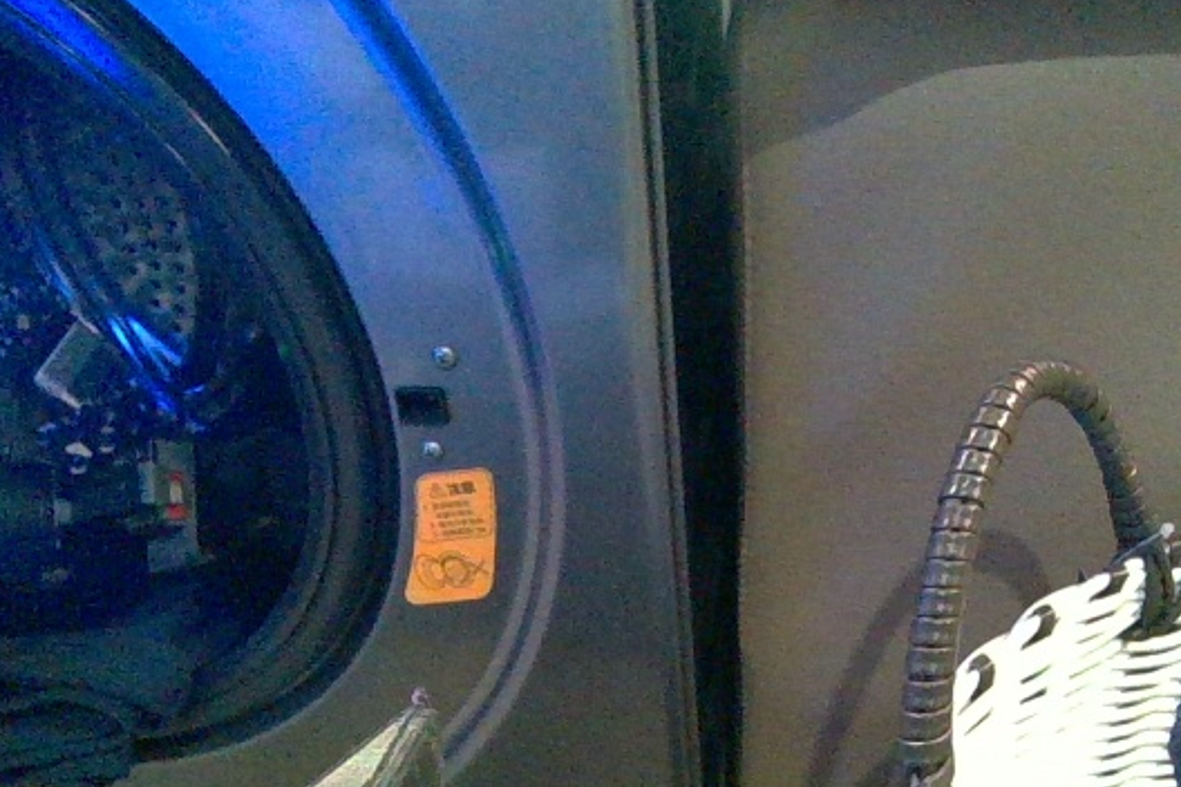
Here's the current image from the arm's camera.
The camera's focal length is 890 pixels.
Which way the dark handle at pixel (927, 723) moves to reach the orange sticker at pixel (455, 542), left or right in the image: left.
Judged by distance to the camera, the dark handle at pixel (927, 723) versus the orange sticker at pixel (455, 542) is closer.
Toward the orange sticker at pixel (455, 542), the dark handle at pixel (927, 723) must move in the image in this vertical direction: up.
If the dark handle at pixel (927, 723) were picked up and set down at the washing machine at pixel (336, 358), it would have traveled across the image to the left.
